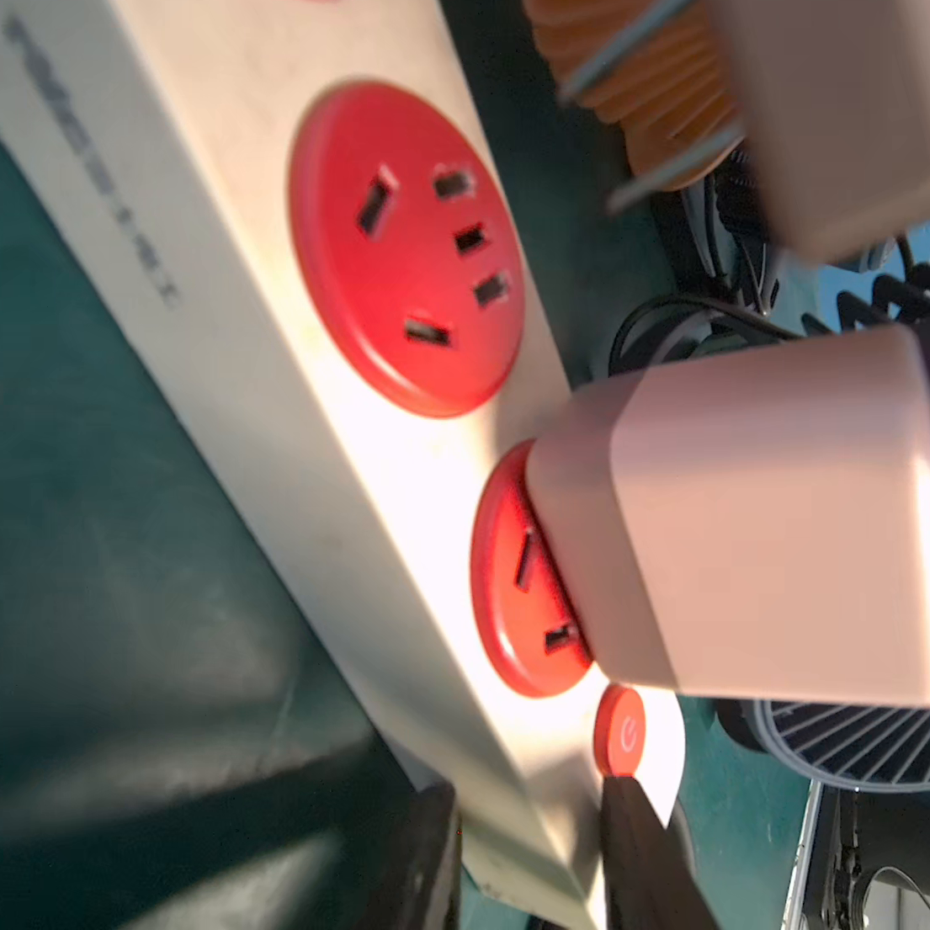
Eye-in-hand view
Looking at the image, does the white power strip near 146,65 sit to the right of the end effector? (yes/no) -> no
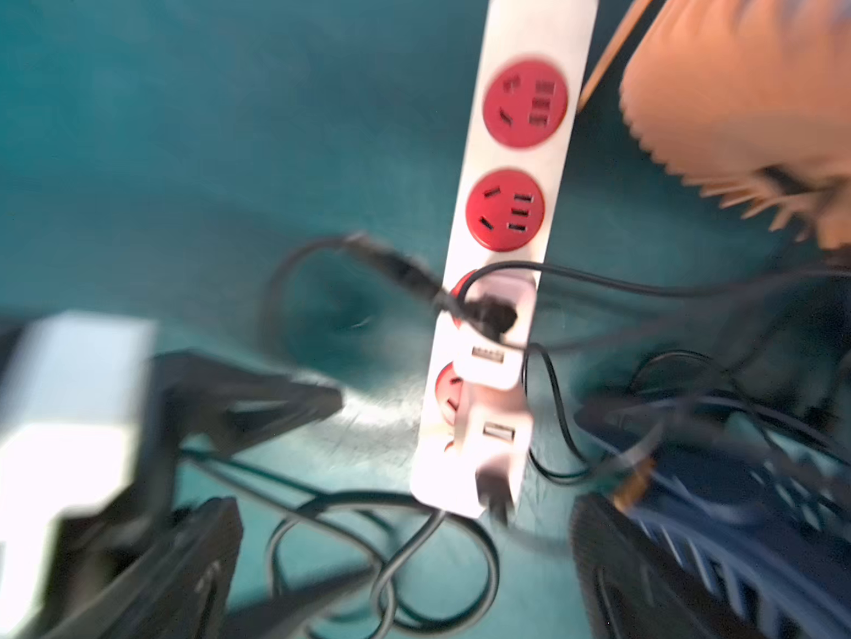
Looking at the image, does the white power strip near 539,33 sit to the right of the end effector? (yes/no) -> yes
